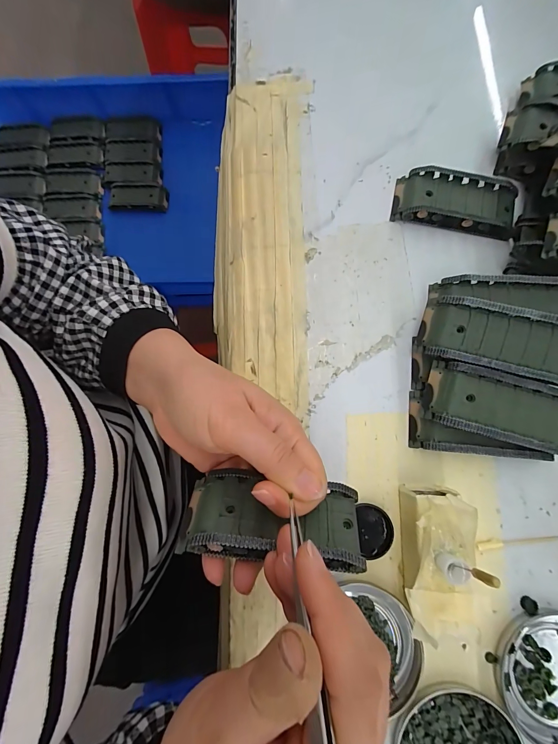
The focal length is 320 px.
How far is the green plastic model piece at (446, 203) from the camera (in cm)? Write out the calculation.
Opposite edges: (394, 190), (514, 211)
Physical span ~ 10.2 cm
Span in the image = sqrt((514 - 394)**2 + (211 - 190)**2) = 122 px
Depth = focal length * physical span / span in the image = 320 * 10.2 / 122 = 26.8 cm
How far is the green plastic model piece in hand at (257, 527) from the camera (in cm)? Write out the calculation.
Opposite edges: (184, 539), (366, 560)
Physical span ~ 10.1 cm
Span in the image = sqrt((366 - 184)**2 + (560 - 539)**2) = 183 px
Depth = focal length * physical span / span in the image = 320 * 10.1 / 183 = 17.7 cm
